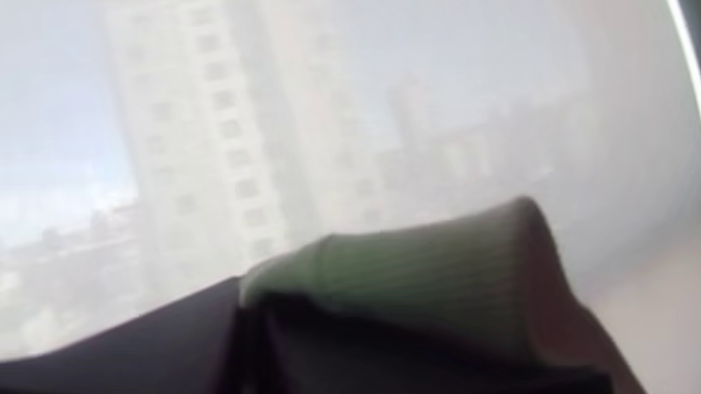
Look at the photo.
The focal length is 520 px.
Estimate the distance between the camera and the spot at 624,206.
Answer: 68.7 centimetres
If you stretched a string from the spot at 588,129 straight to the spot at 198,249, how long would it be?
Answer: 53.4 centimetres
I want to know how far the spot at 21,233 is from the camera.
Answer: 45.8 centimetres
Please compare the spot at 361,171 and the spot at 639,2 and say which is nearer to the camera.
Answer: The spot at 361,171
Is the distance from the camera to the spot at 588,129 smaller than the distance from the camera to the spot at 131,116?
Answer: No
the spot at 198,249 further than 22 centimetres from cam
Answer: Yes
